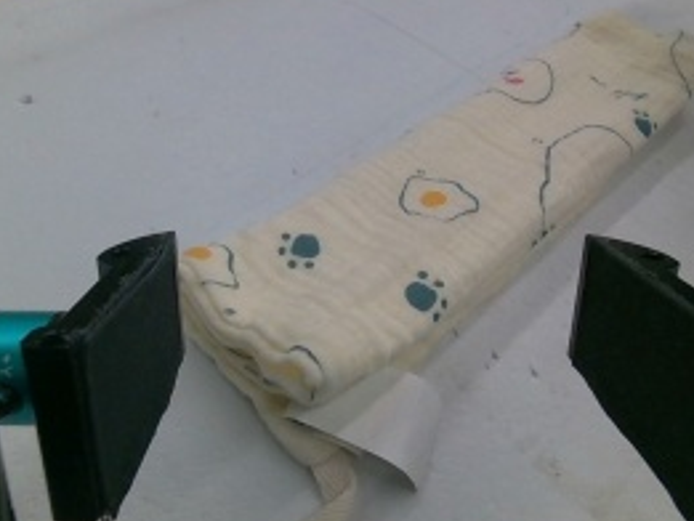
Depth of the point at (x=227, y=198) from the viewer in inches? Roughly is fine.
9in.
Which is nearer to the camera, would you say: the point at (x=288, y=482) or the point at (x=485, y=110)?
The point at (x=288, y=482).
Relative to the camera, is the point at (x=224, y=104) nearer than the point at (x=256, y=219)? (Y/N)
N.
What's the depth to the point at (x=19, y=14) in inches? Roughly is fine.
12in.
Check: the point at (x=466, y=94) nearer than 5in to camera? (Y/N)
N.
